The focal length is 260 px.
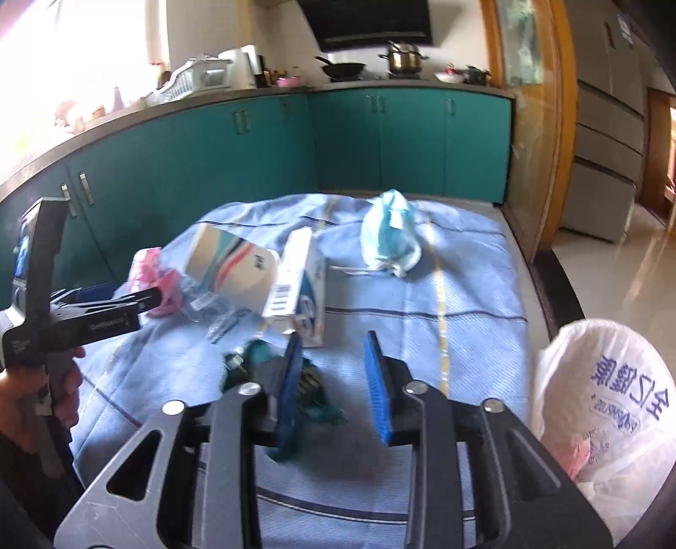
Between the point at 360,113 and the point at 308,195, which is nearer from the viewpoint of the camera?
the point at 308,195

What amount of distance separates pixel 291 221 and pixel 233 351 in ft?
0.733

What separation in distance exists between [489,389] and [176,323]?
0.959ft

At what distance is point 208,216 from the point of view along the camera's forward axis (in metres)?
0.439

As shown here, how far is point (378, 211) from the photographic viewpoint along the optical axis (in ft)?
0.844

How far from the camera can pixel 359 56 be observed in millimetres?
1470

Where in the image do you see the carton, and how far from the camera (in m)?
(300, 283), 0.207 m

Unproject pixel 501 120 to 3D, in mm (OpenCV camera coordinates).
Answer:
(985, -906, 1101)

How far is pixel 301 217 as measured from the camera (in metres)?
0.370

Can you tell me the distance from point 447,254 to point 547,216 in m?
1.010

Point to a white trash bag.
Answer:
(604, 422)

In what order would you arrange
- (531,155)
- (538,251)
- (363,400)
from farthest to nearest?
1. (538,251)
2. (531,155)
3. (363,400)

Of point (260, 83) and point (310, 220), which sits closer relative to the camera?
point (310, 220)

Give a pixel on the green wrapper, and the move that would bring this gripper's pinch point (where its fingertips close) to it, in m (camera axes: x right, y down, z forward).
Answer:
(308,388), offset (-0.017, 0.030, 0.012)

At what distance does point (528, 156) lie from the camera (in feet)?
3.142

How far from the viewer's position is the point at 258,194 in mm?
1128

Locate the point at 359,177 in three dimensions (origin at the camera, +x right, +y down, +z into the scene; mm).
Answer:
(167, -645, 1655)

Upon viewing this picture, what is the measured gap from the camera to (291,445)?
0.454 ft

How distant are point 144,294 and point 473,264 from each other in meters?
0.329

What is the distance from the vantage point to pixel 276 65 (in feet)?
5.464
